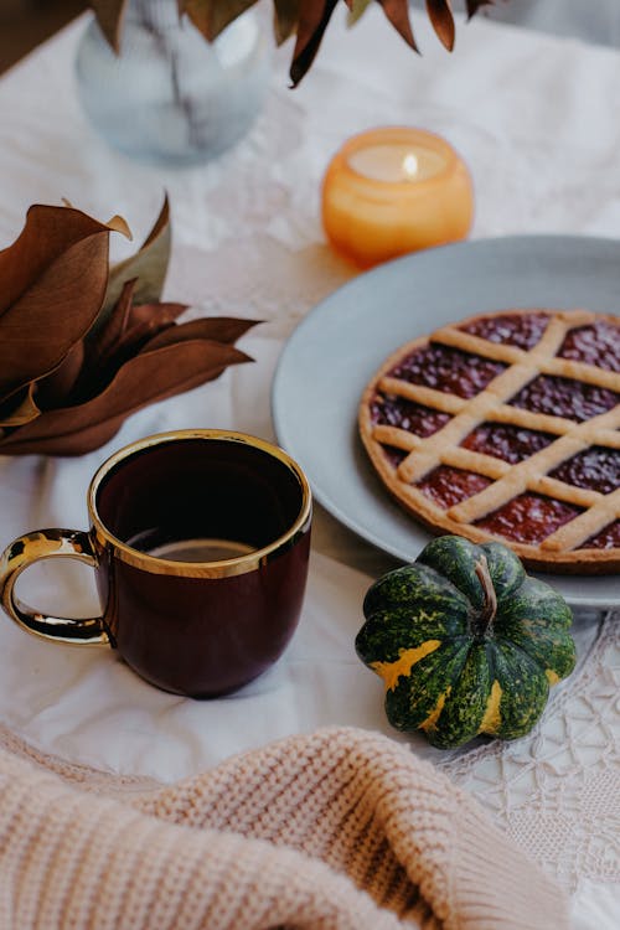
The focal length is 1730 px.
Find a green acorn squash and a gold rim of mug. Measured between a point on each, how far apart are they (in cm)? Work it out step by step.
Green acorn squash: pixel (466, 642), depth: about 71.7 cm
Gold rim of mug: pixel (200, 566), depth: about 68.5 cm
Difference across the image: about 11.4 cm
Depth difference = 71.7 - 68.5 = 3.2 cm
Distance = sqrt(difference across the image^2 + depth difference^2) = sqrt(11.4^2 + 3.2^2) = 11.8 cm
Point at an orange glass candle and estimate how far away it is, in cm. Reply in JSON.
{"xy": [394, 195], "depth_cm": 99.3}
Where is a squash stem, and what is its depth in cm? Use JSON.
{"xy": [487, 595], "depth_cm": 71.1}
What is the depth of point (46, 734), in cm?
73.9
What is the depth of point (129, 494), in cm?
73.8
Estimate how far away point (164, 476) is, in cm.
74.6
